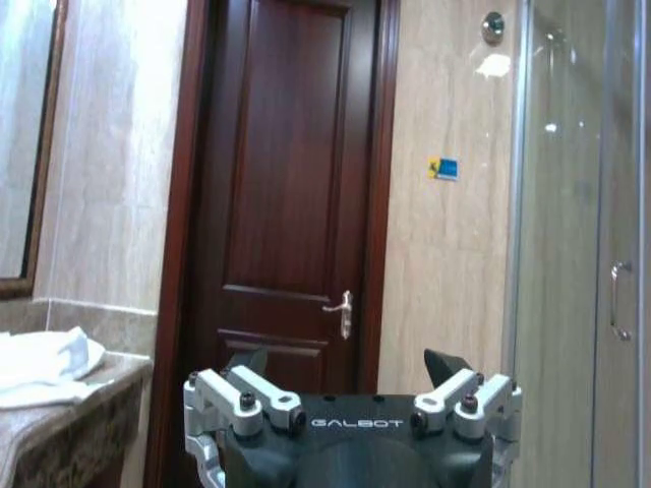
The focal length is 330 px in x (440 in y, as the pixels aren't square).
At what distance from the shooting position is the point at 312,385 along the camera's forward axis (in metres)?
1.338

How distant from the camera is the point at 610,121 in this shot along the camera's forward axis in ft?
3.075

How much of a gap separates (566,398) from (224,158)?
137.9cm

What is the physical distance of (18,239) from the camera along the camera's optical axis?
1.163 metres

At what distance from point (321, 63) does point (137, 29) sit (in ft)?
2.326

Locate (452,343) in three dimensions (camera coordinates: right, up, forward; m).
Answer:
(0.486, -0.278, 1.295)

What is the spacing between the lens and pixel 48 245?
1.163 meters

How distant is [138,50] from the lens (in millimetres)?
1246

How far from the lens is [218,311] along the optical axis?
1.322 meters

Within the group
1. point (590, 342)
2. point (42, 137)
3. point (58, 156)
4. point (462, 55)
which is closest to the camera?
point (590, 342)

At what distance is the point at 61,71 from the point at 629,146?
1.824 metres

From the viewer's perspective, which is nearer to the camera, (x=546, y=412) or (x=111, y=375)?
(x=111, y=375)

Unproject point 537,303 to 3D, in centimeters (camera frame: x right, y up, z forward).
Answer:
(78.8, -15.5, 123.8)

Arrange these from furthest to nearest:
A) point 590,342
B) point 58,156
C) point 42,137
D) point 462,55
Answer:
point 462,55 > point 58,156 > point 42,137 > point 590,342

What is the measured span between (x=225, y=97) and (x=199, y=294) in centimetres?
61.3

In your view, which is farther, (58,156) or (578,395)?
(58,156)

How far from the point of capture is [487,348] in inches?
51.48

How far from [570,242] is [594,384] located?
1.110ft

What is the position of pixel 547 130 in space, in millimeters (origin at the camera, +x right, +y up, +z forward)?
(851, 342, 1275)

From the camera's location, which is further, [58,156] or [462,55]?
[462,55]

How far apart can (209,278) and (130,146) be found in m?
0.462

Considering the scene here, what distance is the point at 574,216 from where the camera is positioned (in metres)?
1.064

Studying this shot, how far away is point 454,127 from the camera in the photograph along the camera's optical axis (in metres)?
1.342
